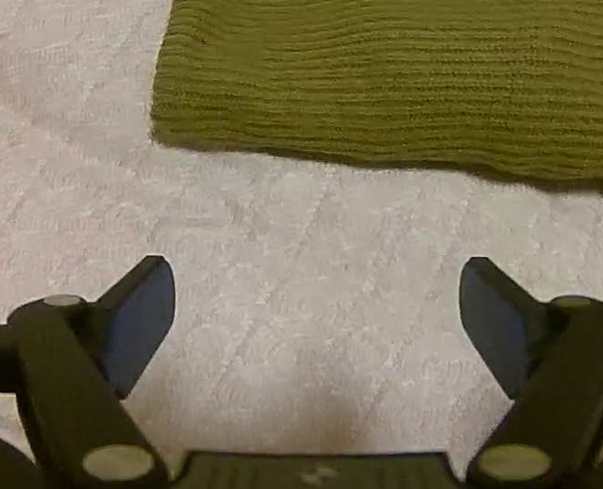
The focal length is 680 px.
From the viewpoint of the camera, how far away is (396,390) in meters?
0.352

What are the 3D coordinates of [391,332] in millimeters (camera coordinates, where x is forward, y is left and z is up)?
(358, -47, -47)

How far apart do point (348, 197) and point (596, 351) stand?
0.931 ft

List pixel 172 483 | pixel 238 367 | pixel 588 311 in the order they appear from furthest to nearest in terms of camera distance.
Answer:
1. pixel 238 367
2. pixel 588 311
3. pixel 172 483

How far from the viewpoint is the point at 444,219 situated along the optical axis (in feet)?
1.208

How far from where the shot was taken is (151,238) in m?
0.364

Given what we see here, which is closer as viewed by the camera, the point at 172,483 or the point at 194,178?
the point at 172,483

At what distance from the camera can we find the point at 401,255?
0.365 meters

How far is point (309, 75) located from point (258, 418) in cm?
18.1

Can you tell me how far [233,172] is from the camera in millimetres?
373

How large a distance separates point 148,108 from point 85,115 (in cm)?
3.7

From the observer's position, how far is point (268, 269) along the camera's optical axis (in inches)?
14.33

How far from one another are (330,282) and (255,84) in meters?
0.111

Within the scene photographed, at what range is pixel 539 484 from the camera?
64 millimetres

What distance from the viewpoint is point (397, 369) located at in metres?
0.354

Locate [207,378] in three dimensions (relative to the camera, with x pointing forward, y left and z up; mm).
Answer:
(352, 49, -71)

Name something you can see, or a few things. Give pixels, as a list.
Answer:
- olive green knitted sweater [427, 4]

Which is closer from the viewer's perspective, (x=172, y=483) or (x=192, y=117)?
(x=172, y=483)
